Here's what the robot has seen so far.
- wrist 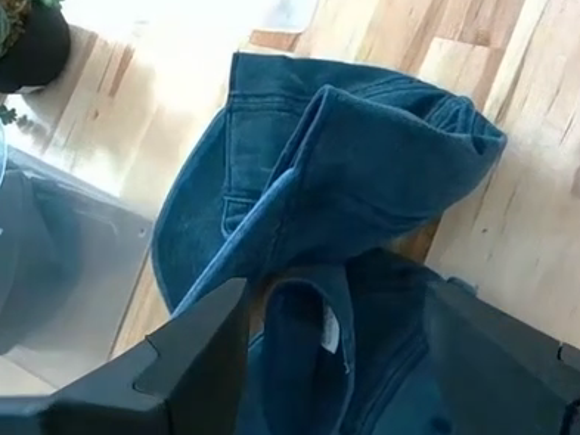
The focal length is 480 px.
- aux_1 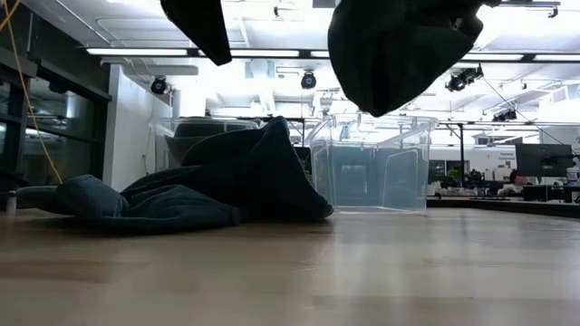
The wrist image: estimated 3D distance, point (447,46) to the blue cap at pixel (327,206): 0.16 m
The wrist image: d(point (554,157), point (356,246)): 0.13 m
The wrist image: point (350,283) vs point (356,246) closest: point (356,246)
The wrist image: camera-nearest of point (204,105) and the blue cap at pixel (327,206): the blue cap at pixel (327,206)
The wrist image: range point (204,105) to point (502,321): 0.30 m
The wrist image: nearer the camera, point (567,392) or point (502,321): point (567,392)
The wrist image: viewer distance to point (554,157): 0.26 m
